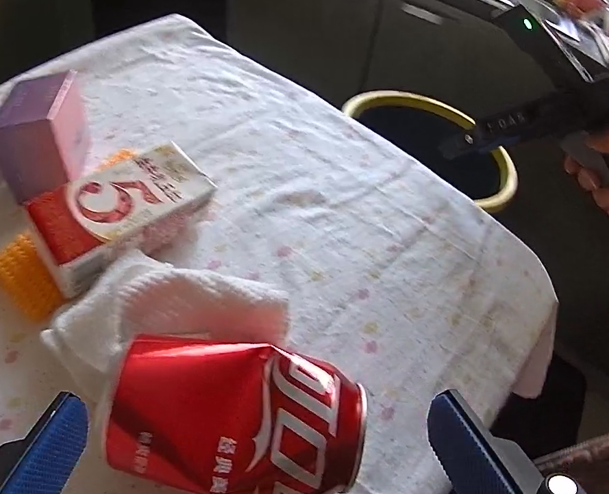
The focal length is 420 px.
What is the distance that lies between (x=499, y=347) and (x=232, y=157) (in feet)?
0.837

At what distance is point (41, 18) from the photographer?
121.5 centimetres

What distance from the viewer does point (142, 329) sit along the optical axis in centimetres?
18.9

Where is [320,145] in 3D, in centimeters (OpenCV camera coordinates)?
(1.6, -9.2, 37.3)

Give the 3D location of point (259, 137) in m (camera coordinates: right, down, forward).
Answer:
(-0.038, -0.098, 0.368)

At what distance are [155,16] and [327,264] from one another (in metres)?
1.156

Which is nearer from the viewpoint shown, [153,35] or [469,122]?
[153,35]

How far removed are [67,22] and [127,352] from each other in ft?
5.455

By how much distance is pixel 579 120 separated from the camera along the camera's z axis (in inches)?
9.91

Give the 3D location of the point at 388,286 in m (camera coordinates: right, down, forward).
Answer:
(0.057, 0.026, 0.282)

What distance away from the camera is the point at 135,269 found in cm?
19.9

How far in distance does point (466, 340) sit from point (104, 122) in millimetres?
361

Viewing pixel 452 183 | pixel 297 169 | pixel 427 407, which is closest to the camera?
pixel 427 407

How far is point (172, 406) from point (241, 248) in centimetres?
14.5

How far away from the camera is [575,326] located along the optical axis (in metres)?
0.982

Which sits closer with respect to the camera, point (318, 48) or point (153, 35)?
point (153, 35)

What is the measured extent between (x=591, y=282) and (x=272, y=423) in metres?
1.030

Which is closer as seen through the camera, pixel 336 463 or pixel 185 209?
pixel 336 463

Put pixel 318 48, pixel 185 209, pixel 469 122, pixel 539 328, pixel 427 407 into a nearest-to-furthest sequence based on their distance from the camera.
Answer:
pixel 427 407, pixel 185 209, pixel 539 328, pixel 469 122, pixel 318 48

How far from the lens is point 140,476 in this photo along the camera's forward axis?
0.147 m

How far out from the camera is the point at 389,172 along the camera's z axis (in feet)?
1.193

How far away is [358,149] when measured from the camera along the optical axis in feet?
1.239

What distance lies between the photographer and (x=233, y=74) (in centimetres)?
44.3
